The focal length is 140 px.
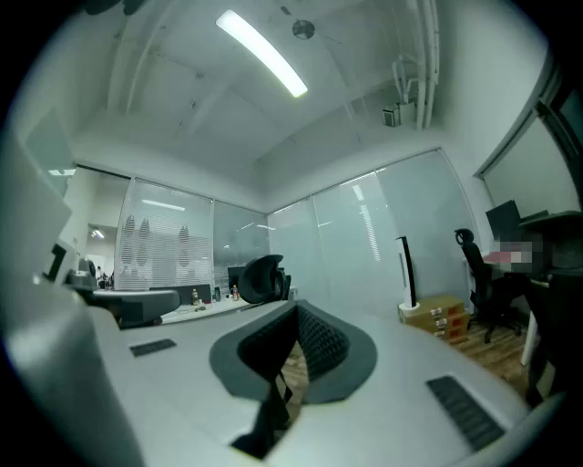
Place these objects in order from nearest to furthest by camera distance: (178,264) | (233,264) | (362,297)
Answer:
(178,264) → (362,297) → (233,264)

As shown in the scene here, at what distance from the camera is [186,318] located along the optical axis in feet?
3.188

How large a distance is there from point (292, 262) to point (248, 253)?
0.888m

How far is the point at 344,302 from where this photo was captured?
6.640 feet

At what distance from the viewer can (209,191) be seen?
84.54 inches

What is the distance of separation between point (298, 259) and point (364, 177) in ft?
6.162

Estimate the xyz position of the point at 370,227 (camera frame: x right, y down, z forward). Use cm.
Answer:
(112.7, -13.0, 194.2)

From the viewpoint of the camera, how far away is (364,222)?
6.549ft

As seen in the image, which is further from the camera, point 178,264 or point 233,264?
point 233,264

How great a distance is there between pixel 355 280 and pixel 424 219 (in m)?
1.347

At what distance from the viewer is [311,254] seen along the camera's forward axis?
2466 millimetres

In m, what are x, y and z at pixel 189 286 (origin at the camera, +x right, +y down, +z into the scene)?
(-1.449, 0.687, 1.531)

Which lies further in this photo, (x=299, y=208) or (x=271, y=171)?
(x=271, y=171)

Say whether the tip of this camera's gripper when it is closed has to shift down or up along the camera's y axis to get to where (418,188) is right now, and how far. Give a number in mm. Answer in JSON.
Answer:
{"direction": "up", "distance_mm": 754}

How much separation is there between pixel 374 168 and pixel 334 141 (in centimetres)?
100.1

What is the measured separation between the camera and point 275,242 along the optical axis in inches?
117.58

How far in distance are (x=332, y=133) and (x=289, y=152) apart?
109.5cm

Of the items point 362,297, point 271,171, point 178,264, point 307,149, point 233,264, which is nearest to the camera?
point 178,264

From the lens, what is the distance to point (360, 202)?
206.2 cm

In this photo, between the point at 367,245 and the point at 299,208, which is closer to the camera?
the point at 367,245

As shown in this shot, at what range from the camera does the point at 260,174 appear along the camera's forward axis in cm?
339.4

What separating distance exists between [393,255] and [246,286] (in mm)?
2015

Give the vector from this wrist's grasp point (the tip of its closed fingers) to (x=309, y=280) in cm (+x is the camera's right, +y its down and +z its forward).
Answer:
(24.8, 75.2, 232.2)

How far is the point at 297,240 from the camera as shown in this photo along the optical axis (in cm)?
266.8

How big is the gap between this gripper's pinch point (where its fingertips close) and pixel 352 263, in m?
2.154

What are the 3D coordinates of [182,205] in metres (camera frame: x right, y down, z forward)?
(-1.752, -0.471, 1.755)

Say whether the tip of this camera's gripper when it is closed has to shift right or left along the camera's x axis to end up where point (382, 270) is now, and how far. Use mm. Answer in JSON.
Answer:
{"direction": "right", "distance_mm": 1252}
